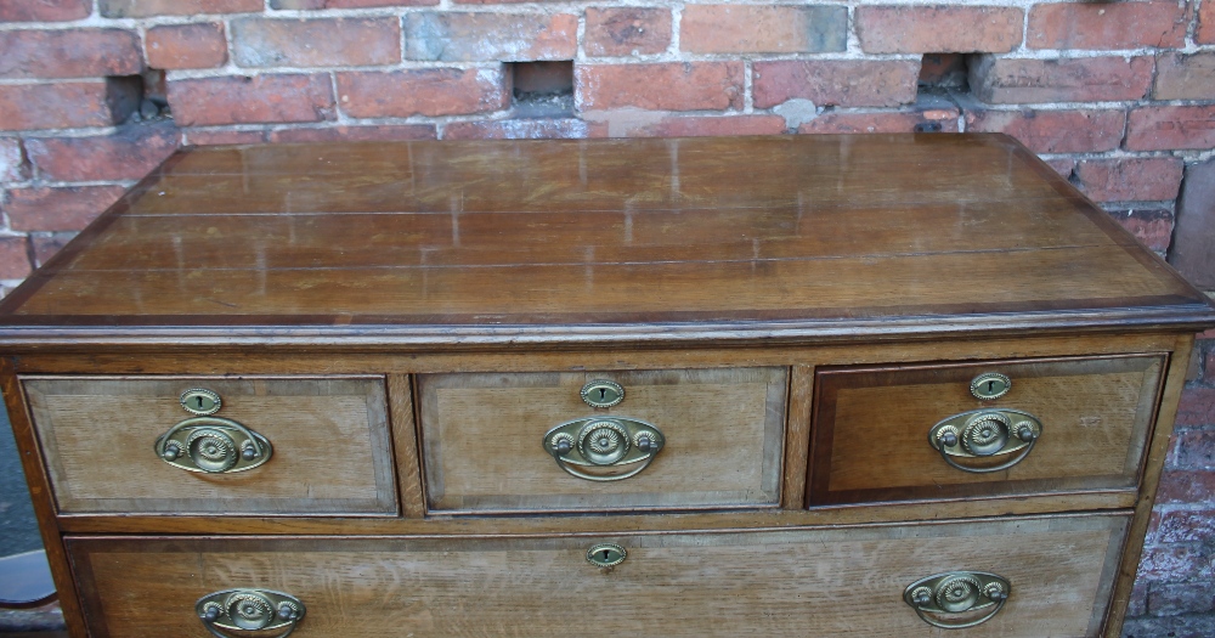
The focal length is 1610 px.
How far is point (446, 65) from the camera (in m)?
1.944
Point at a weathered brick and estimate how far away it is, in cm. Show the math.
Location: (1060, 80)
Edges: (970, 80), (1149, 78)
Span in pixels = √((1149 - 970)² + (80 - 78)²) = 179 px
True span ≈ 22.0 cm
Depth = focal length · true span / span in pixels = 1610 · 22.0 / 179 = 197.9 cm
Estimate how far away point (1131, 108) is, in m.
1.993
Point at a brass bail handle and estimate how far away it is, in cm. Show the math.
Location: (985, 438)
Edges: (928, 442), (1041, 432)
Span in pixels = √((1041 - 928)² + (442 - 432)²) = 113 px
True span ≈ 10.5 cm
Depth = focal length · true span / span in pixels = 1610 · 10.5 / 113 = 149.6 cm
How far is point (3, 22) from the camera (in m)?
1.884
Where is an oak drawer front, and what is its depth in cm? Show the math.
Location: (272, 410)
Edges: (39, 439), (389, 450)
Span in pixels = √((389 - 39)² + (450 - 439)²) = 350 px
True span ≈ 32.0 cm
Depth = focal length · true span / span in pixels = 1610 · 32.0 / 350 = 147.2 cm
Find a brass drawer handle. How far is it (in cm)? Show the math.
Location: (604, 446)
Edges: (544, 447), (665, 442)
Span in pixels = √((665 - 544)² + (447 - 442)²) = 121 px
True span ≈ 11.0 cm
Depth = focal length · true span / span in pixels = 1610 · 11.0 / 121 = 146.4 cm
